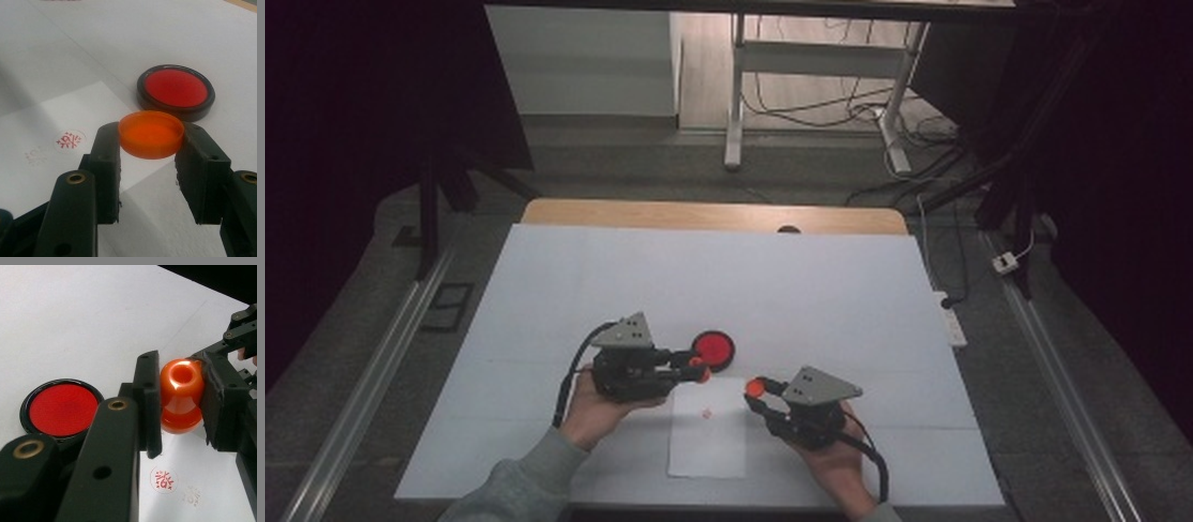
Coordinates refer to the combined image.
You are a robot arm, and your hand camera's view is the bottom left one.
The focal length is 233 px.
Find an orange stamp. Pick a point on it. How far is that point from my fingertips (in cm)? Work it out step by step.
Where the fingertips would meet: pixel (174, 383), depth: about 10.8 cm
Orange stamp: pixel (181, 395), depth: about 9.6 cm
Forward = object depth - fingertip depth = 9.6 - 10.8 = -1.2 cm
Right of the fingertips: about 0.3 cm
Down from the fingertips: about 0.5 cm
Straight-line distance = sqrt(forward^2 + right^2 + down^2) = sqrt((-1.2)^2 + 0.3^2 + 0.5^2) = 1.3 cm
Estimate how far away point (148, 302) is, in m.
0.38
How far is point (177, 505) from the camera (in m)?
0.18
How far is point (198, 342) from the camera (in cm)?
33.4
